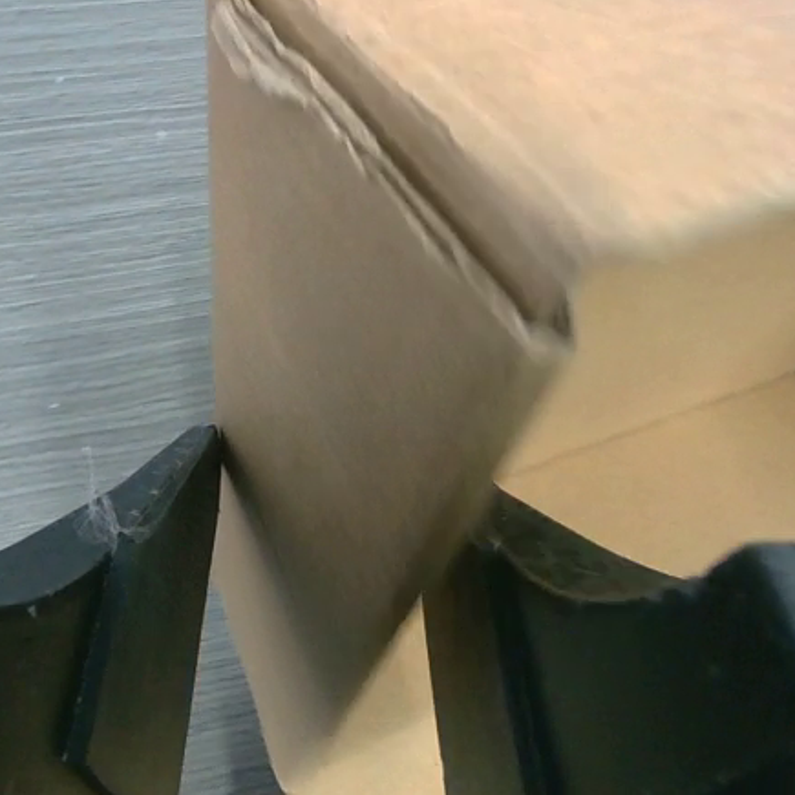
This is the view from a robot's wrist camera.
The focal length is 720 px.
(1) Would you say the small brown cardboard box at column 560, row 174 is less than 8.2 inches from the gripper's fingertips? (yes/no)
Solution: Yes.
